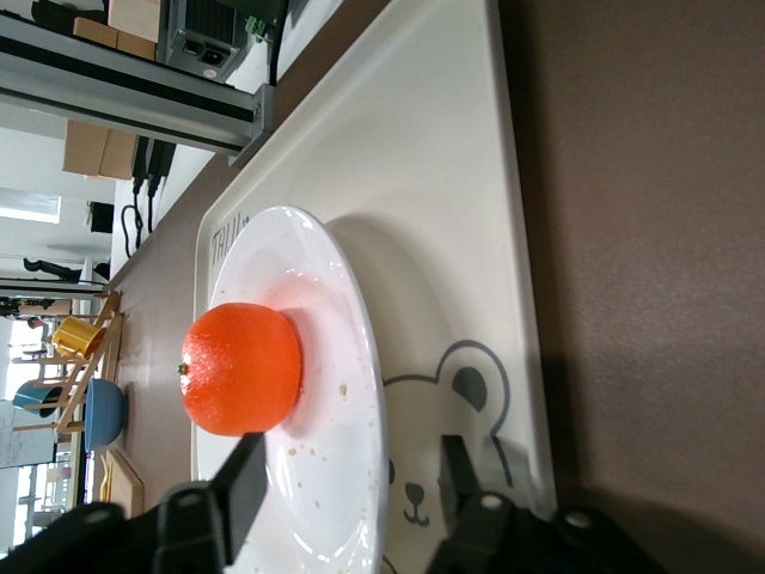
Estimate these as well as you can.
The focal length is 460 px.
fingertips to the tray at (418, 157), full move in tool frame pls
I need it in inches. Answer in JSON. Use signs: + is right and up and forward.
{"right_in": 1.0, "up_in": 4.4, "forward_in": 1.9}
Compute the x-y correction (gripper frame, no approach) needed to point the gripper at the plate at (336, 300). I need it in inches. Answer in JSON. Use signs: + is right and up.
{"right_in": -0.5, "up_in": 1.8}
how far is the plate at (336, 300) in front of gripper along the direction its pointing
I need it in inches. Answer in JSON.
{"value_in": 2.9}
